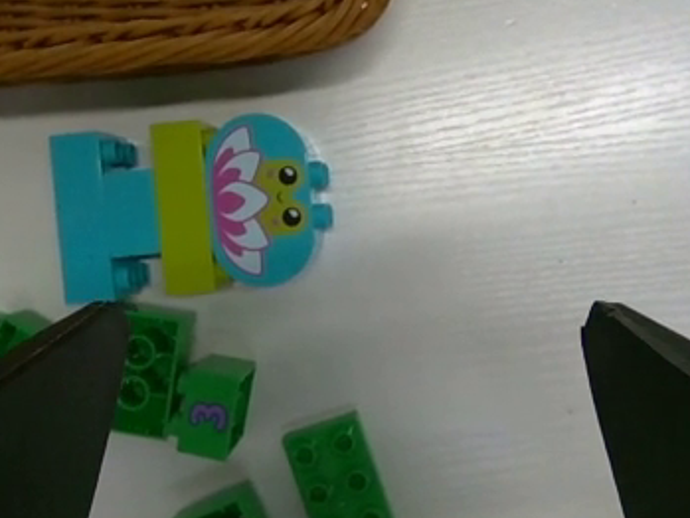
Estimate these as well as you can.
Prompt: Estimate the distance between the camera and the surface at [70, 258]. Report lengths in cm. Just the number.
Response: 29

Prompt: Estimate the distance between the camera and the surface at [198, 360]. Report lengths in cm. Just the number.
Response: 32

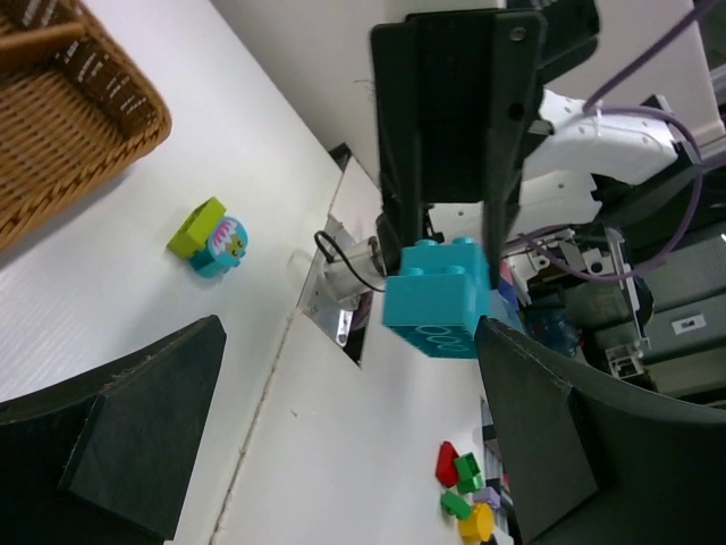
Prompt: Estimate the distance between the camera and the surface at [422, 366]. Report lengths in cm. Just the number.
Response: 75

Prompt: Estimate the distance between the camera and the surface at [574, 413]. Report lengths in cm. Just the number.
Response: 8

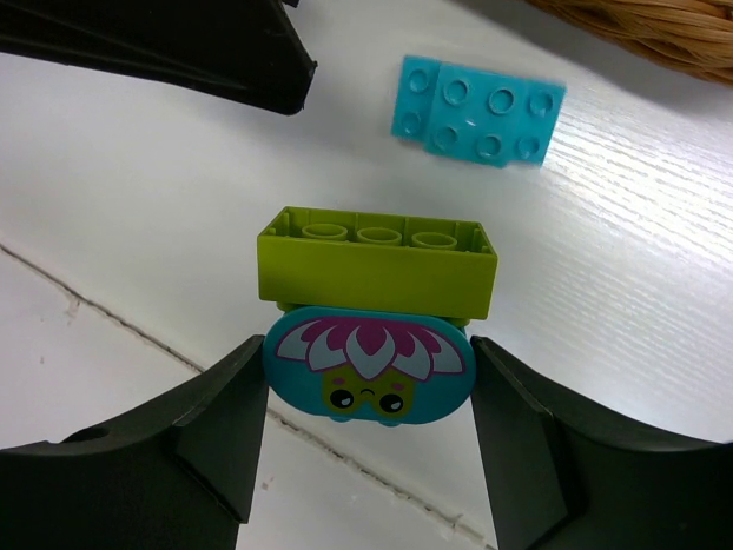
Prompt: Estimate the distance between the camera and the surface at [573, 278]. Report lengths in cm. Just the number.
Response: 21

Prompt: Estimate the distance between the camera and the surface at [332, 351]. Report lengths in cm. Just the number.
Response: 13

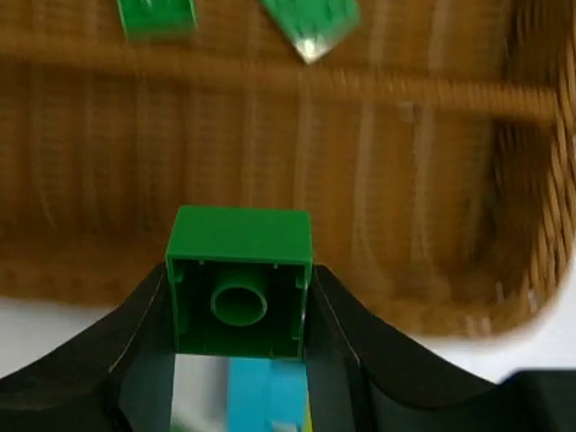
Prompt: Estimate the distance between the camera and the surface at [74, 42]. Report lengths in cm. Just the number.
Response: 21

Prompt: Estimate the distance between the camera and the surface at [191, 35]. Report lengths in cm. Just the number.
Response: 26

